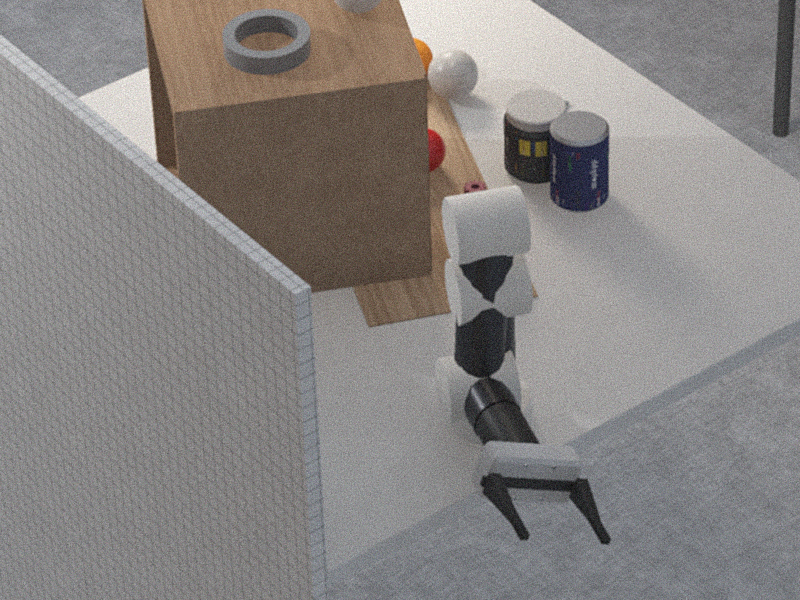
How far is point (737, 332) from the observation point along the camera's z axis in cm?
397.9

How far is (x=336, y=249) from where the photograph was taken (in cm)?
402.6

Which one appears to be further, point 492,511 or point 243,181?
point 492,511

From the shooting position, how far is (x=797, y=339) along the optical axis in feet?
17.092

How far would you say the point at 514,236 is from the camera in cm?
367.0

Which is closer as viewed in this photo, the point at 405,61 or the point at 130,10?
the point at 405,61

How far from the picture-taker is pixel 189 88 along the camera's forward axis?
3896mm

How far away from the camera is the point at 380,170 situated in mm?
3966

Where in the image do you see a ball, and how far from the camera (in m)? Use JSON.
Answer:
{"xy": [453, 74], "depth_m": 4.327}

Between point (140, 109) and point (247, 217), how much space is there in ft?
1.533

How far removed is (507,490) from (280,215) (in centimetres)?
55.2

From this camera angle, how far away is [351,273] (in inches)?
159.55

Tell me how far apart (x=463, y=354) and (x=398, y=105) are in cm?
34.2

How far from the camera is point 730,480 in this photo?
4953 millimetres

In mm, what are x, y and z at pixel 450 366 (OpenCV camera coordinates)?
(57, 75, 3760)

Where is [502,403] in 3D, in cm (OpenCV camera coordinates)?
(11.5, 11.6, 371.8)

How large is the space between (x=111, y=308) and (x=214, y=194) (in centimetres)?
22.6

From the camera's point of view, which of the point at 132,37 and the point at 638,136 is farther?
the point at 132,37
